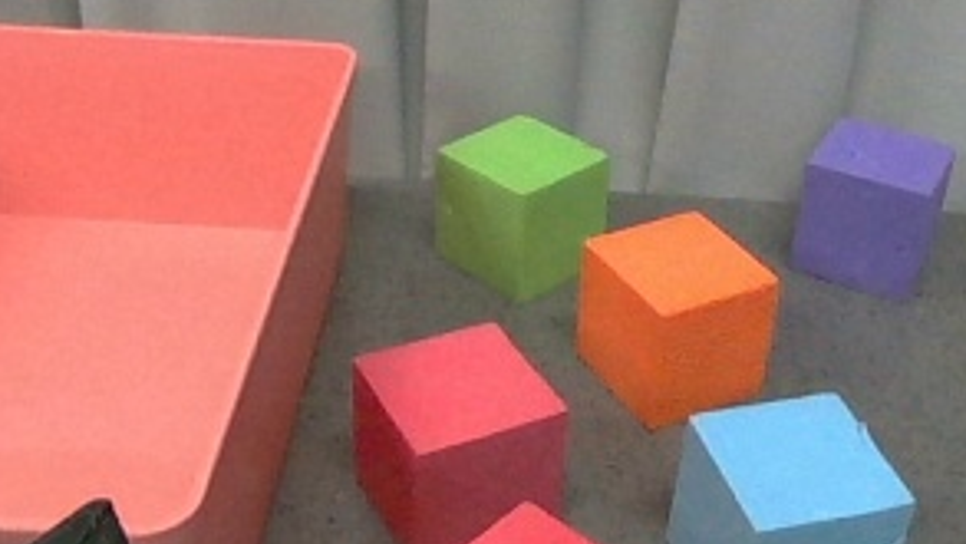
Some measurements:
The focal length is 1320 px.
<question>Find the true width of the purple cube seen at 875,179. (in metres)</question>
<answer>0.063 m</answer>
